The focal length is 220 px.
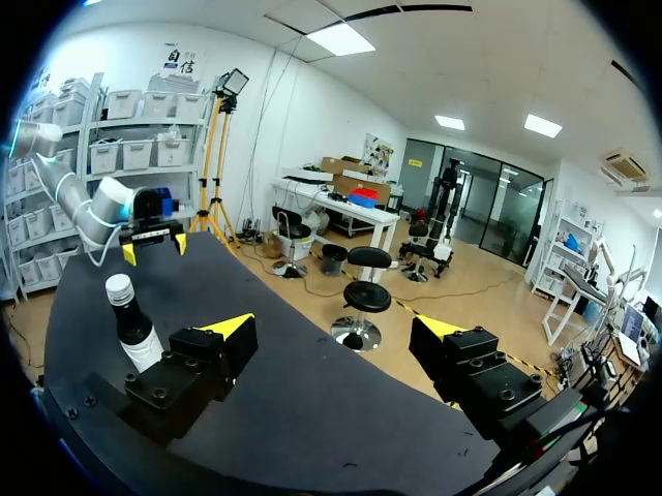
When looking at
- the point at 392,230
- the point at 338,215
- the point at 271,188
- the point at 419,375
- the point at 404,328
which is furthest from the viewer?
the point at 338,215

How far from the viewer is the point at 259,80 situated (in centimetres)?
181.9

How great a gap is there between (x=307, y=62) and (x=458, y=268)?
12.014 feet

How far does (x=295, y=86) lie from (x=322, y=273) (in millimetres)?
2345

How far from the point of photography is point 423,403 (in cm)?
29.2

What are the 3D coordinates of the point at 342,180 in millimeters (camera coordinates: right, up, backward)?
(78, 920, -2859)

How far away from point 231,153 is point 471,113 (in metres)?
3.453

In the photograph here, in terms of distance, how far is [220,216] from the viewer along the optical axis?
7.289 feet

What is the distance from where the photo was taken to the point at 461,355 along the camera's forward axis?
6.8cm

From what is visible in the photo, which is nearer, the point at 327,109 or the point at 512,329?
the point at 512,329

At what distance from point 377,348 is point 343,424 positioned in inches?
47.22

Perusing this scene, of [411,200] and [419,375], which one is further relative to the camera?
[411,200]

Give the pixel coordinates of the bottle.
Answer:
(132, 333)

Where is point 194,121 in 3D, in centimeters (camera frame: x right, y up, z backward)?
(-117.8, 105.1, -129.2)

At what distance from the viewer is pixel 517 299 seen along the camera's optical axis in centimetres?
228.4

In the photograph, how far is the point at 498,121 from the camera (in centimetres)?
225.5

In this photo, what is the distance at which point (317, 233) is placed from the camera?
2.952 m

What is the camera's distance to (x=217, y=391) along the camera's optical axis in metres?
0.064
